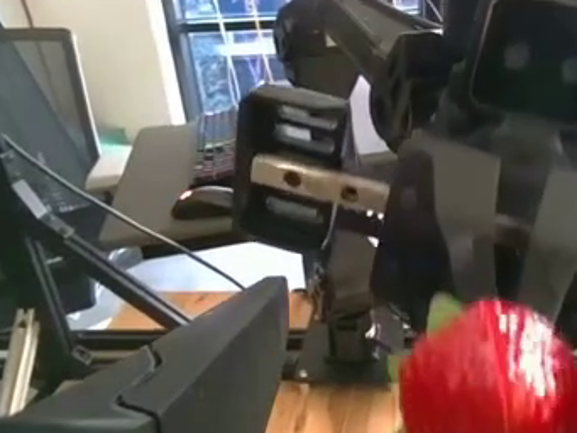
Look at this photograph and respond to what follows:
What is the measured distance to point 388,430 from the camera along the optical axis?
1.912 feet

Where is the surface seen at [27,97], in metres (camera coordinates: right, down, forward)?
(-0.747, -0.352, 1.757)

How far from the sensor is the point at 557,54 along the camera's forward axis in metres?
0.16

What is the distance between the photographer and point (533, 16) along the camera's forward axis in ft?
0.50

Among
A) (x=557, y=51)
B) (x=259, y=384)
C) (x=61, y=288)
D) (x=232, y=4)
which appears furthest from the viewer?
(x=232, y=4)

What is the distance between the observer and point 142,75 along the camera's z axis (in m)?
3.62

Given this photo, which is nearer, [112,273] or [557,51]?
[557,51]

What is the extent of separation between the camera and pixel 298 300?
82.3 centimetres

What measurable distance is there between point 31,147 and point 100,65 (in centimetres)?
199.9

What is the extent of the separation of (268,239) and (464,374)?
0.395 feet

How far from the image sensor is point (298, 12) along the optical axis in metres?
0.46

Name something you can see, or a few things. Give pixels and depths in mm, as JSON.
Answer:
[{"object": "strawberry", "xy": [494, 394], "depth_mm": 81}]

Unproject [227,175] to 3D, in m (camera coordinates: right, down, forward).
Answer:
(-0.107, -0.078, 1.053)

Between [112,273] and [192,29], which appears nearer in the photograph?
[112,273]

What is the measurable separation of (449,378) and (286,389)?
0.61 meters

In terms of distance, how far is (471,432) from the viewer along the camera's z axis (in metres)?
0.08

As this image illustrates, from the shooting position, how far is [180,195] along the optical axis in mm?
1010

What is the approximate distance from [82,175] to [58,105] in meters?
0.21
